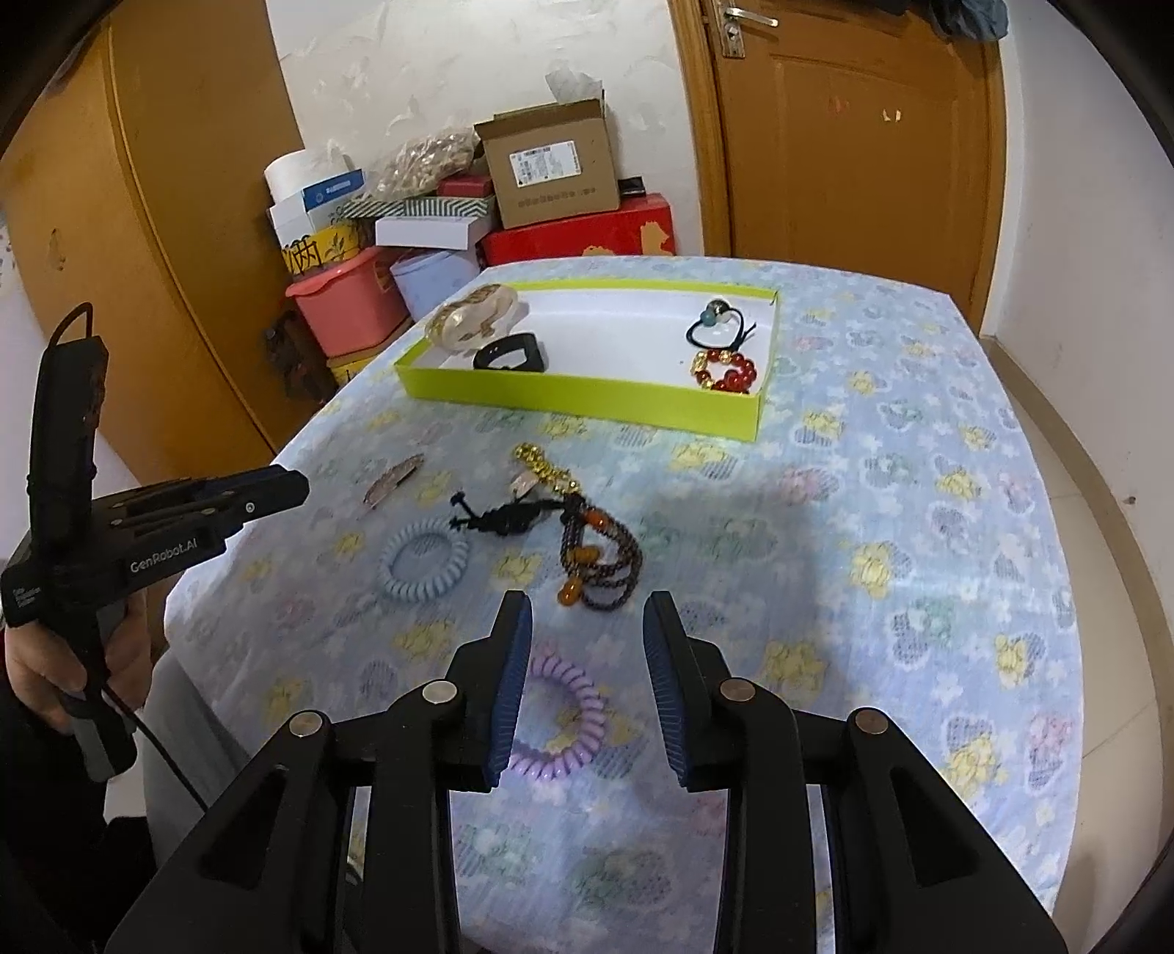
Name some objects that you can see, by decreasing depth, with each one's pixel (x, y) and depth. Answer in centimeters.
1. pink plastic container: [355, 304]; 81.2 cm
2. brown cardboard box: [552, 161]; 70.6 cm
3. yellow-green shallow box: [649, 319]; 36.3 cm
4. red beaded bracelet: [742, 374]; 27.2 cm
5. light blue spiral bracelet: [396, 588]; 21.8 cm
6. brown beaded bracelet: [582, 565]; 20.6 cm
7. purple spiral hair tie: [525, 760]; 14.9 cm

